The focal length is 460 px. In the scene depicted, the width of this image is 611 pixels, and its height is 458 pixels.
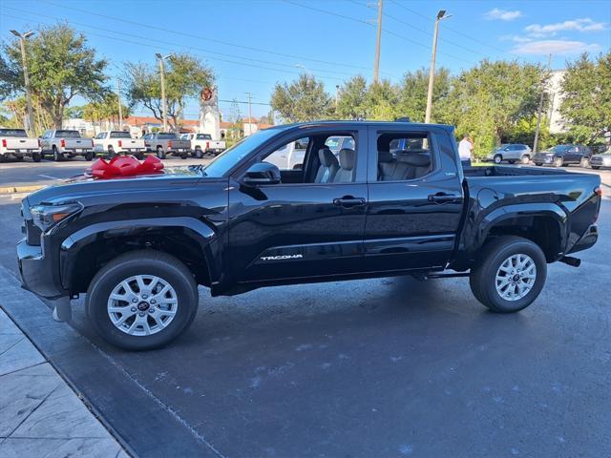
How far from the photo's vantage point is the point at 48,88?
33188 millimetres

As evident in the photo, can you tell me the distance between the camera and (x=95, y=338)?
3.88 metres

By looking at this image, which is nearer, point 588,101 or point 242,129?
point 588,101

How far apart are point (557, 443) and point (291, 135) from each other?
290 centimetres

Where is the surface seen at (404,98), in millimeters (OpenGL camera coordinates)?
(10168, 13410, -47156)

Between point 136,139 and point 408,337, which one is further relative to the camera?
point 136,139

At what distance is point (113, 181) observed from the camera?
350 cm

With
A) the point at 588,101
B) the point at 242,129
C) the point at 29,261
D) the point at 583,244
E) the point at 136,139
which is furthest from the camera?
the point at 242,129

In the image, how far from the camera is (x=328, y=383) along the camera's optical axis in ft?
10.7

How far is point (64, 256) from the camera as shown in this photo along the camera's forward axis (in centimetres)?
333

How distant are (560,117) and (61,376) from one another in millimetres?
51299

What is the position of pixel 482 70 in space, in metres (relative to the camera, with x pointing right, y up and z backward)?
(17.00, 15.26, -44.00)

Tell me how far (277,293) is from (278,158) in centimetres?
493

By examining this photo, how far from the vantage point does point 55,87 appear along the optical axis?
33.5 metres

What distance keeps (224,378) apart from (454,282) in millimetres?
3426

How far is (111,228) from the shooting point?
11.1 feet

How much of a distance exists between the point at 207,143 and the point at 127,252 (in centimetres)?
3010

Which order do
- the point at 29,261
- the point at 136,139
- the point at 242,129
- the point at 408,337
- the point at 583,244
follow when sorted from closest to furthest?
the point at 29,261 → the point at 408,337 → the point at 583,244 → the point at 136,139 → the point at 242,129

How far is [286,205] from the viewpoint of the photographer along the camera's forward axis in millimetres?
3738

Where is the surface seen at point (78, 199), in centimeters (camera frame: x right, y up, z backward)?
(-165, 21, -334)

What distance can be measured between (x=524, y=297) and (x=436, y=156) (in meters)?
1.69

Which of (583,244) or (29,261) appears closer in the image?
(29,261)

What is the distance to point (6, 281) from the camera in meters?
5.24
